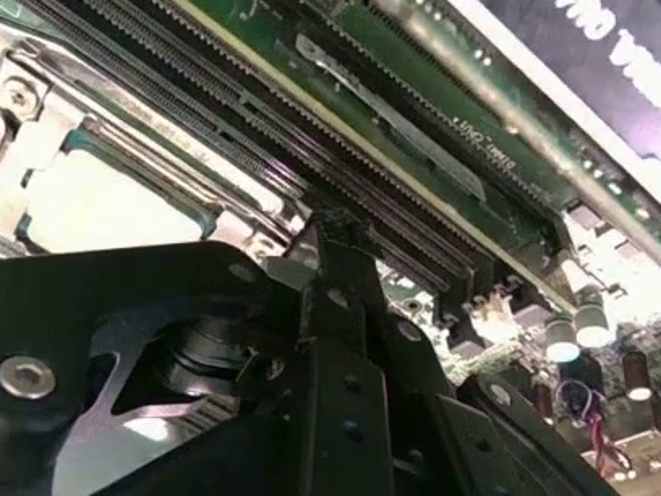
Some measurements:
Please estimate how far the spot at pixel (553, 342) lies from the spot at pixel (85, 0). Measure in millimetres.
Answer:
around 138 millimetres
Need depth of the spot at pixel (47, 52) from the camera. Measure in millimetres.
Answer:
around 142 millimetres
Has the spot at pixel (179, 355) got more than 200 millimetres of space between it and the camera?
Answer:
no
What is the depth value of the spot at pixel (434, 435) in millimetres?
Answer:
around 92 millimetres
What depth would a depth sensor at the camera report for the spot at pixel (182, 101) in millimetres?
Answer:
around 143 millimetres
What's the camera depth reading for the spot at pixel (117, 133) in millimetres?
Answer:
around 152 millimetres
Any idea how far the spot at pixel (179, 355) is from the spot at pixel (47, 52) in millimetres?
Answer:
around 81 millimetres
